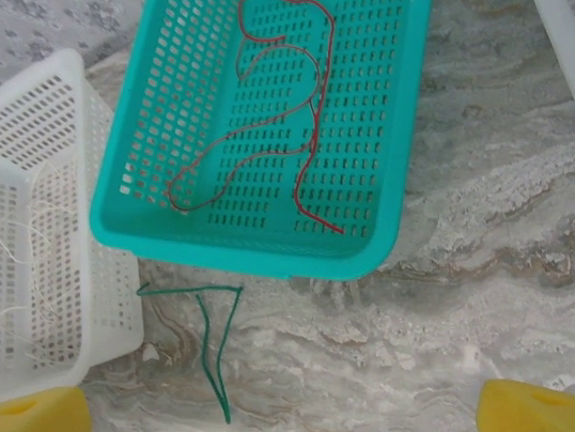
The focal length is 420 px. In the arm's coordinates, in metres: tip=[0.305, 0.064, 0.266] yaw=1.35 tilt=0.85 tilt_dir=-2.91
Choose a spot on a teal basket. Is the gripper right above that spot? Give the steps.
Teal basket: at (245, 256)
Spot straight below the gripper: (433, 380)
Offset right in the picture ≈ -0.096 m
Offset up in the picture ≈ 0.083 m
Picture right, in the arm's axes = (cos(yaw), sin(yaw)) = (cos(1.35), sin(1.35)) = (0.219, 0.976)
Picture up, in the arm's axes = (-sin(yaw), cos(yaw)) = (-0.976, 0.219)
Move = offset right × picture right + offset up × picture up = -0.096 × (0.219, 0.976) + 0.083 × (-0.976, 0.219) = (-0.102, -0.076) m
New position = tip + move = (0.305, 0.064) + (-0.102, -0.076) = (0.203, -0.012) m
Length of the move = √((-0.102)² + (-0.076)²) = 0.127 m
Lined up (within 0.02 m)? 0.127 ≥ 0.02, so no
